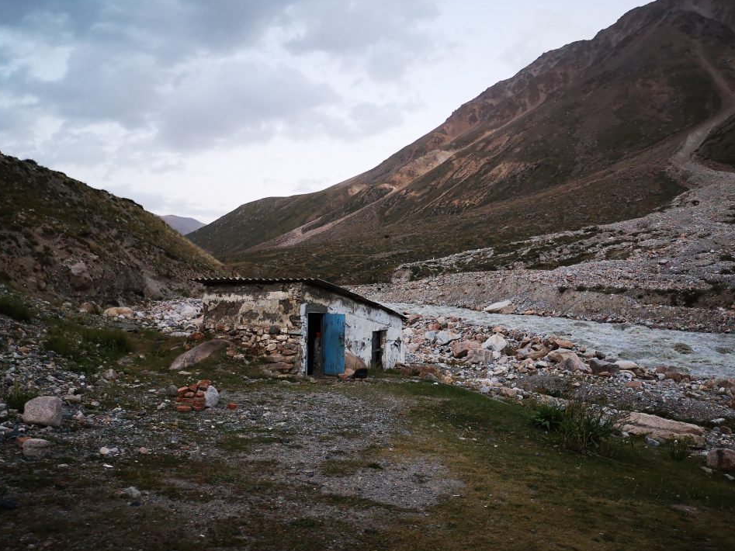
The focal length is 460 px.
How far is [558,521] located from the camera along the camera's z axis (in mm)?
5727

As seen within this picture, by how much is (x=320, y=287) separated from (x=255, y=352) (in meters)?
2.90

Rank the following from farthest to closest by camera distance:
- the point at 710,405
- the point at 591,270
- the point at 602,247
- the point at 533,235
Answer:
the point at 533,235 → the point at 602,247 → the point at 591,270 → the point at 710,405

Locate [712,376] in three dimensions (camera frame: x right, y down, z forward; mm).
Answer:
(12448, 3665, 16187)

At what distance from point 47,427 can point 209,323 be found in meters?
7.97

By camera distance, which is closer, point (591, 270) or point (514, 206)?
point (591, 270)

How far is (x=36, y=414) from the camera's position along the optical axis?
7.03 meters

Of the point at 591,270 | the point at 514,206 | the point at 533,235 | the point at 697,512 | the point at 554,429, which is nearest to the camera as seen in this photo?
the point at 697,512

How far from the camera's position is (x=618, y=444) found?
9.85 metres

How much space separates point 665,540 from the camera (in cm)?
541

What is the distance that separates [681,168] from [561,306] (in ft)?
195

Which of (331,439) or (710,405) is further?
(710,405)

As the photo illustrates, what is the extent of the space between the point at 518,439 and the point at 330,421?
4082 millimetres

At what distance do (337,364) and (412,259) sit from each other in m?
40.5

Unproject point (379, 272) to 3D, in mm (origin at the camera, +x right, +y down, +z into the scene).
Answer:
(1324, -273, 50901)

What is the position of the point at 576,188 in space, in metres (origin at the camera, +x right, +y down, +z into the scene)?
(35.54, -14.81, 77.17)

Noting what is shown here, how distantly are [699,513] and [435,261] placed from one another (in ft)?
146

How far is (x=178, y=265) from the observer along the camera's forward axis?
3296cm

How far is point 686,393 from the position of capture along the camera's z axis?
14.7 metres

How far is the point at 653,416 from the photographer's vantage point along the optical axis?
480 inches

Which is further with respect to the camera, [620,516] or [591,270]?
[591,270]

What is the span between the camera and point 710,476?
8.50m

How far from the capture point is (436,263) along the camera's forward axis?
49802 mm
